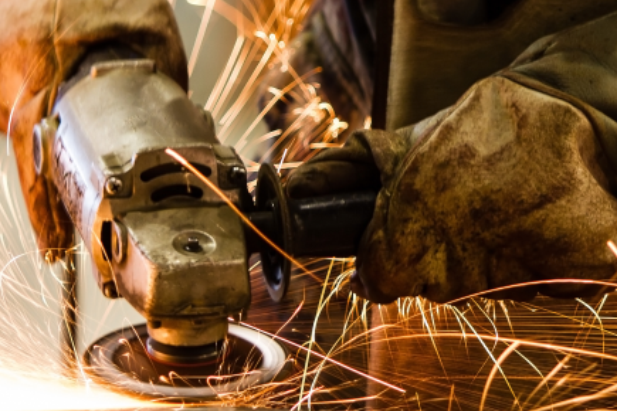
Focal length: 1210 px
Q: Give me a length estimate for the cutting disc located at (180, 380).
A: 5.2 inches.
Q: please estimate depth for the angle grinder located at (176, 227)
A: 23.2 inches.
